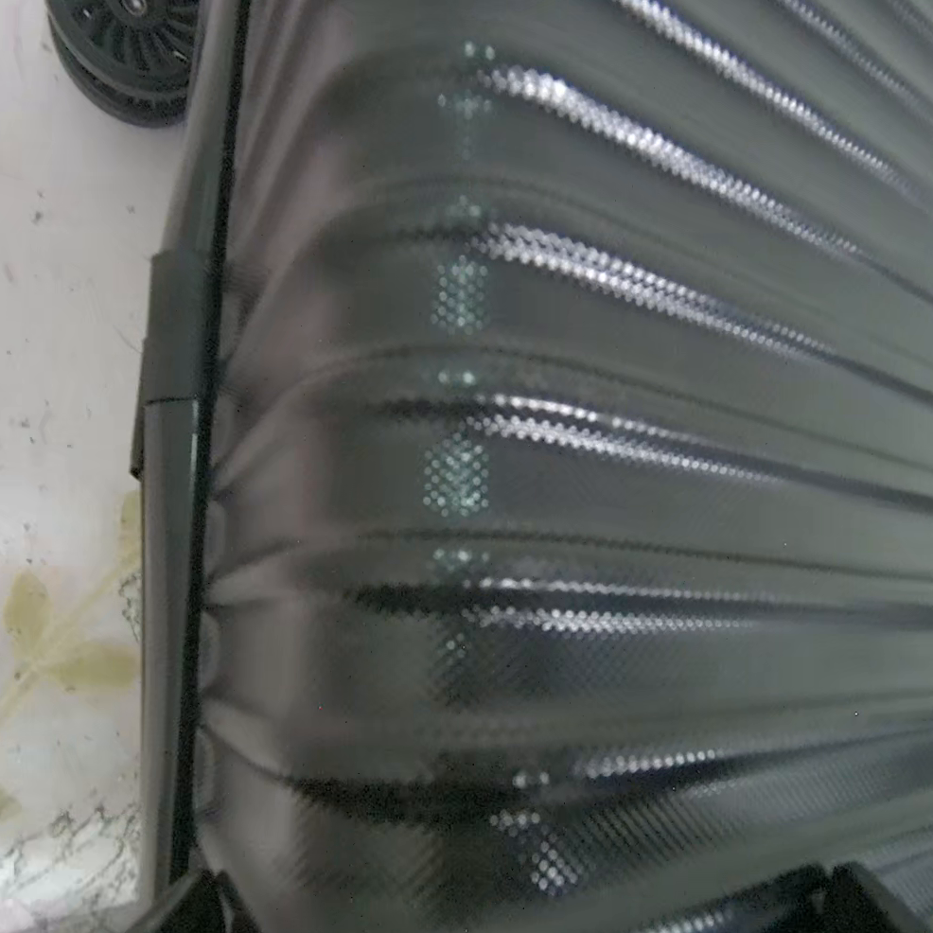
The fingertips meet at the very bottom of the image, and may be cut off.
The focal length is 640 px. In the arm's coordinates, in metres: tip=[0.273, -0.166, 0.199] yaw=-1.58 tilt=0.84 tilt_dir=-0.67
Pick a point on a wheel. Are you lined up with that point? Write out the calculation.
Wheel: at (123, 35)
Going straight down, the gripper lands at: (526, 904)
Error right in the image ≈ -0.066 m
Error up in the image ≈ 0.243 m
Image right, in the arm's axes = (cos(yaw), sin(yaw)) = (cos(-1.58), sin(-1.58)) = (-0.009, -1.000)
Image up, in the arm's axes = (-sin(yaw), cos(yaw)) = (1.000, -0.009)
Move = error right × image right + error up × image up = -0.066 × (-0.009, -1.000) + 0.243 × (1.000, -0.009) = (0.244, 0.064) m
Target = tip + move = (0.273, -0.166) + (0.244, 0.064) = (0.517, -0.102) m
Distance to move = √(0.244² + 0.064²) = 0.252 m
Lined up (within 0.02 m)? 0.252 ≥ 0.02, so no
